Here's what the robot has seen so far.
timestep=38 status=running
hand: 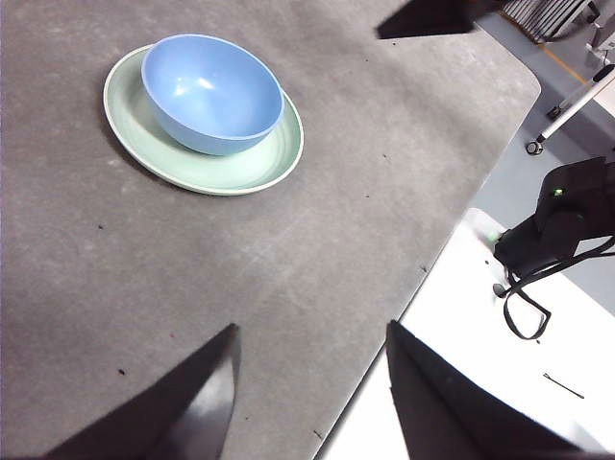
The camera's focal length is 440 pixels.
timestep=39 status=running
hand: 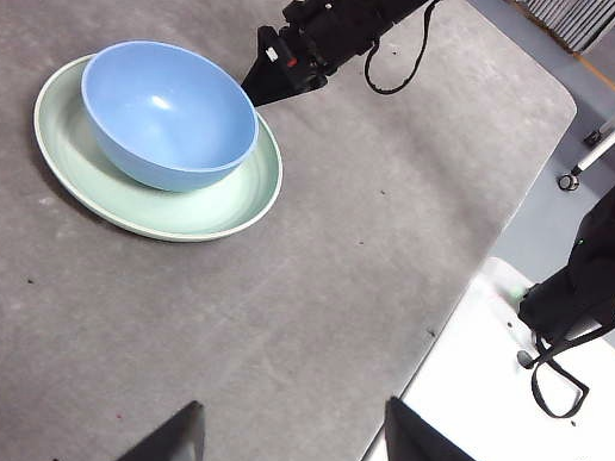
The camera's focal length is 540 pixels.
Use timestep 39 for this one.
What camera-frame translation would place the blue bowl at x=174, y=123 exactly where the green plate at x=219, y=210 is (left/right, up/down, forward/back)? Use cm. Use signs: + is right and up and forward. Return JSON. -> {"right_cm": 4.3, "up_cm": -8.0, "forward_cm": -2.4}
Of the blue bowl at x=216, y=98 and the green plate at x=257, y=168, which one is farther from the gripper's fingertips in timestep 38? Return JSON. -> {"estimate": "blue bowl"}
